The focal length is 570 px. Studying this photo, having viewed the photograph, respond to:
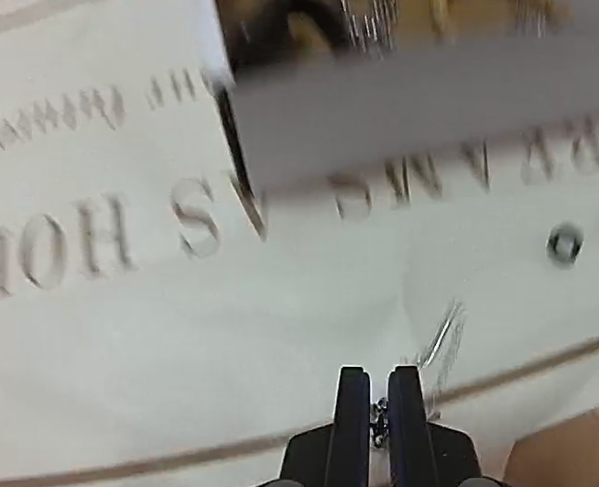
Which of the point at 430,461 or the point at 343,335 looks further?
the point at 343,335

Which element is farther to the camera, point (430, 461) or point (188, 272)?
point (188, 272)

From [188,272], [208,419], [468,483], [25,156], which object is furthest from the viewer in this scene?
[25,156]

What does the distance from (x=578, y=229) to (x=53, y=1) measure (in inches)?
11.09

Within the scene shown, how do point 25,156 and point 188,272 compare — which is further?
point 25,156

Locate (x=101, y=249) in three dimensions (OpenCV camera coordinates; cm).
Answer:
(-7.7, 0.3, 20.9)

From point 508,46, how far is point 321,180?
88 millimetres

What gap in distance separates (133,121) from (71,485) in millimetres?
148

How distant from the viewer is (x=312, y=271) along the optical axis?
8.03 inches

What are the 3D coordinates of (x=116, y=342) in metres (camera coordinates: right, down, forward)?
(-0.067, 0.036, 0.196)

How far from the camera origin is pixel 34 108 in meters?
0.236

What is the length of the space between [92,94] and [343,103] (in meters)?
0.129

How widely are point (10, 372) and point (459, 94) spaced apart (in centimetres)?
19.4

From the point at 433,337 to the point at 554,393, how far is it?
5.0 cm

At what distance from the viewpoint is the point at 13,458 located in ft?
0.590

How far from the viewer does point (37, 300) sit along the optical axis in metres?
0.202

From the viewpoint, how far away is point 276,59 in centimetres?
23.1

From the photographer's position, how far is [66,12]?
259 millimetres

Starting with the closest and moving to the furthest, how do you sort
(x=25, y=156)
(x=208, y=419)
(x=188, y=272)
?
(x=208, y=419), (x=188, y=272), (x=25, y=156)

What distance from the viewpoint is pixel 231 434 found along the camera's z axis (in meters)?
0.183

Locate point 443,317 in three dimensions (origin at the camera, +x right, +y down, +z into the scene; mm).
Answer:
(51, 27, 196)

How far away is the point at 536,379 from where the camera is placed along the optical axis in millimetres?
186

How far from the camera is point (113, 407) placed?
7.36 inches
